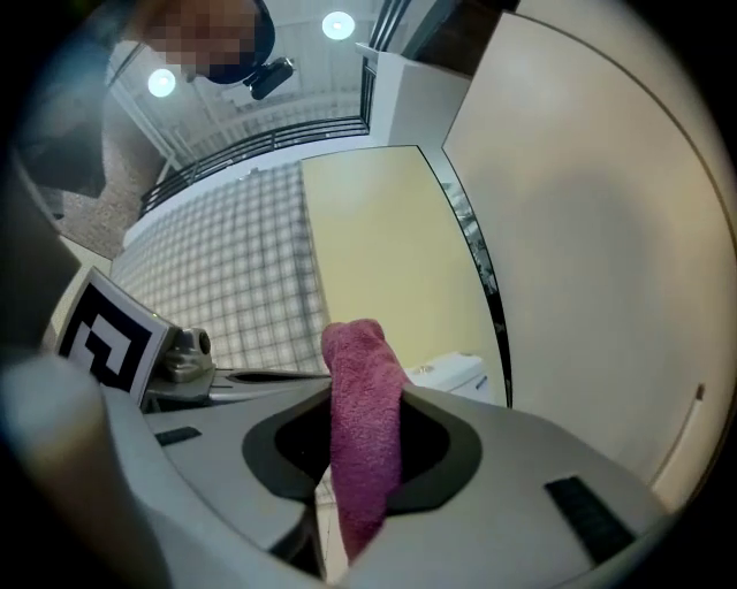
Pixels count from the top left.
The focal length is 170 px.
**Question:** i need the depth for the spot at <404, 258>
Round it.
**Answer:** ~0.66 meters

**Question:** Tell me how far it is between the spot at <324, 249> and the spot at <397, 322>. Round it.
**Answer:** ~0.40 meters

**Question:** does the spot at <397, 322> sit further than 1.5 meters away from the lens
**Answer:** nope

**Question:** what is distance of the spot at <325, 213> to the camera
Round it.
**Answer:** ~0.69 meters

**Question:** Tell me the distance between the camera and the spot at <335, 134>. Round it.
**Answer:** ~1.99 meters

**Question:** How far is the spot at <335, 134> located from the spot at <416, 167>? Round it.
**Answer:** ~2.20 meters

**Question:** Depth of the spot at <500, 183> from the viewer? Round it.
**Answer:** ~0.56 meters

